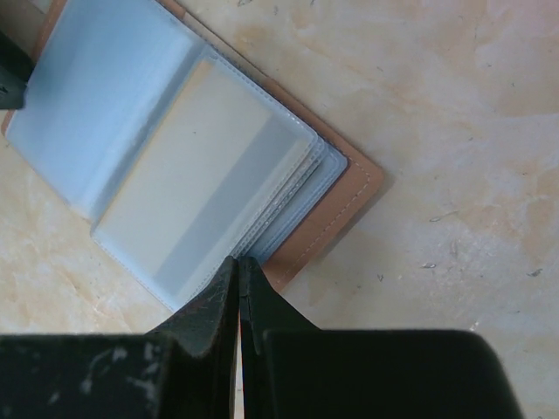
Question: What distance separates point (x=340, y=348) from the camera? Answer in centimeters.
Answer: Looking through the camera, point (x=340, y=348) is about 3.4 centimeters away.

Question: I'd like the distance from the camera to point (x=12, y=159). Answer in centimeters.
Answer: Along the camera's viewing axis, point (x=12, y=159) is 18.6 centimeters out.

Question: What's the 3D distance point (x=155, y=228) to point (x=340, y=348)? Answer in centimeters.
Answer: The real-world distance between point (x=155, y=228) and point (x=340, y=348) is approximately 13.7 centimeters.

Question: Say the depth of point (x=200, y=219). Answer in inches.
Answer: The estimated depth of point (x=200, y=219) from the camera is 5.9 inches.

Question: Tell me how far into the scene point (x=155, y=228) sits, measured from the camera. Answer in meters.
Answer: The estimated depth of point (x=155, y=228) from the camera is 0.157 meters.

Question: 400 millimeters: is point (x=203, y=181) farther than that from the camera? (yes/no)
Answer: no

